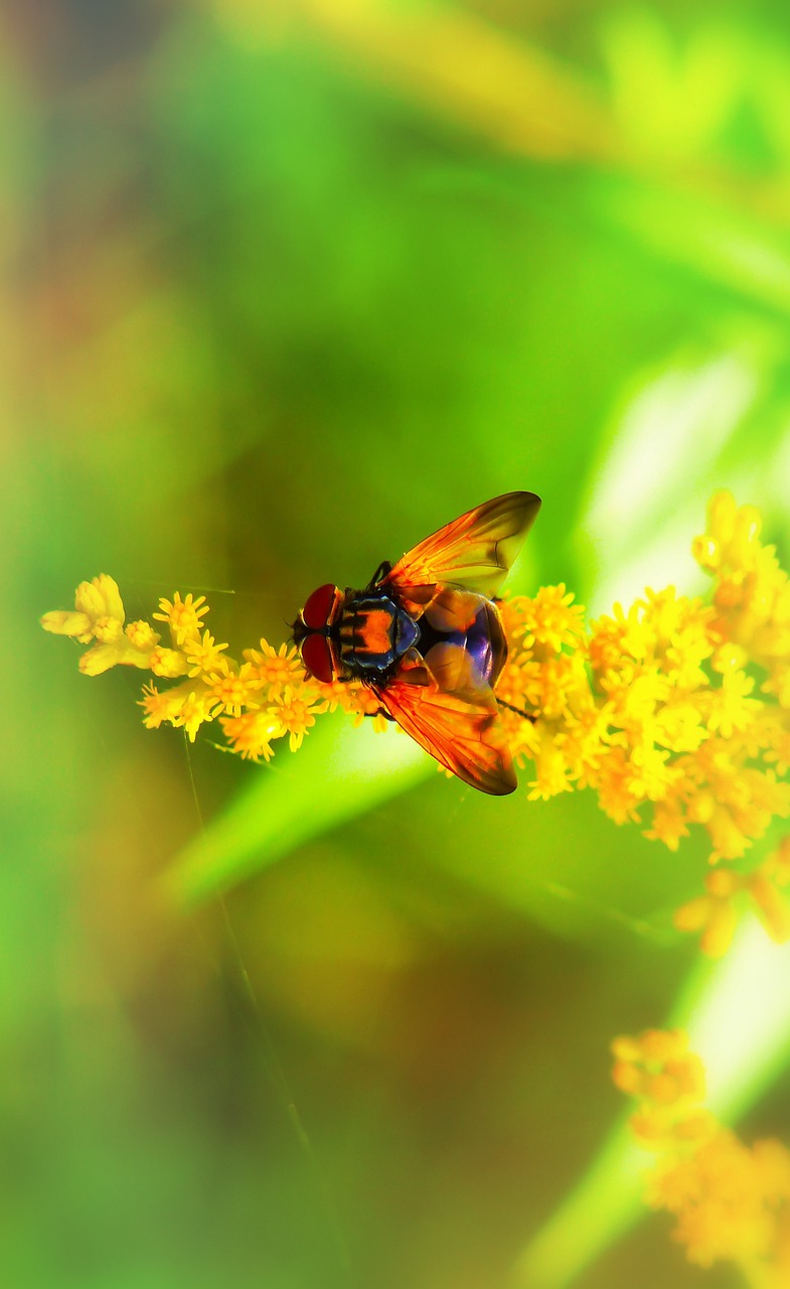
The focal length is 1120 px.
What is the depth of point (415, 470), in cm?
5.9
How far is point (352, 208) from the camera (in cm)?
6.0
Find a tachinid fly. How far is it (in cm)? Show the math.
Location: (431, 636)
Edges: (421, 745), (449, 524)
Apparent span = sqrt((449 - 421)^2 + (745 - 524)^2) = 223 px
Real span: about 1.1 cm
Distance from the camera = focal length * real span / apparent span = 1120 * 1.1 / 223 = 5.5 cm
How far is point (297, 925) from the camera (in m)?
0.06
